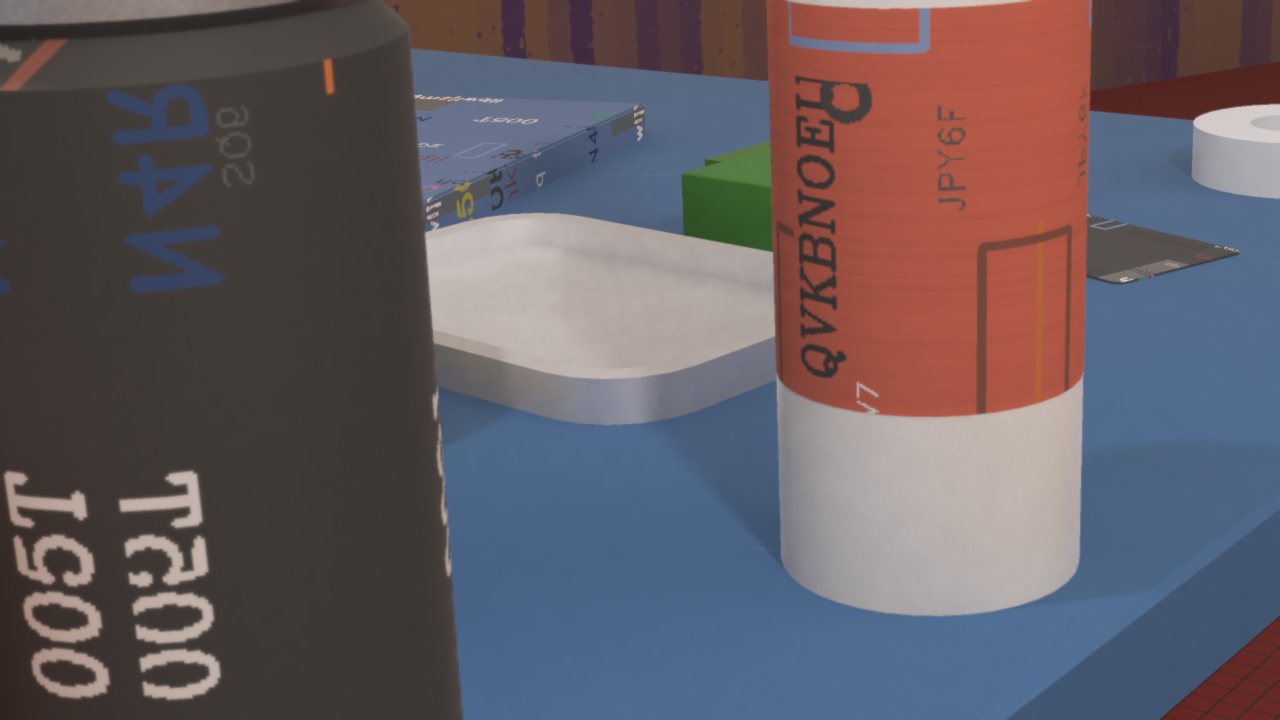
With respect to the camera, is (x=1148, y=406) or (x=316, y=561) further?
(x=1148, y=406)

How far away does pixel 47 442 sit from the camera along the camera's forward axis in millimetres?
244

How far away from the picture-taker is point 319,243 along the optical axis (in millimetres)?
246

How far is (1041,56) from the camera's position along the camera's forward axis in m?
0.36

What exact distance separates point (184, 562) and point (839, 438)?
0.17m

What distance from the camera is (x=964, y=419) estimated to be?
0.38 meters

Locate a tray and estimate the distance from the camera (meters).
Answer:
[597, 317], 0.582 meters

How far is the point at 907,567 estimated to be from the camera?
1.273 feet

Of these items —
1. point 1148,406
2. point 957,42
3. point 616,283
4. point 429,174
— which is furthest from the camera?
point 429,174

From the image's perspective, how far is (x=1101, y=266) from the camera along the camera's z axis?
0.62 m

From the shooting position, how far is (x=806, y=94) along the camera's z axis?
1.221ft

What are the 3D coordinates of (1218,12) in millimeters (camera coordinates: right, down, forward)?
(1278, -768, 4536)

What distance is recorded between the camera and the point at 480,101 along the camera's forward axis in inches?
33.80

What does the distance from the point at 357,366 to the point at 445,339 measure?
0.28 metres

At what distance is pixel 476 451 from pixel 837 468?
0.13 meters

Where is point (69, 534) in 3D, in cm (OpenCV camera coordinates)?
(-6.9, 2.1, 24.8)

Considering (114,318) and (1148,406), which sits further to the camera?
(1148,406)

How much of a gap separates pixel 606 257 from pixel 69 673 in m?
0.40
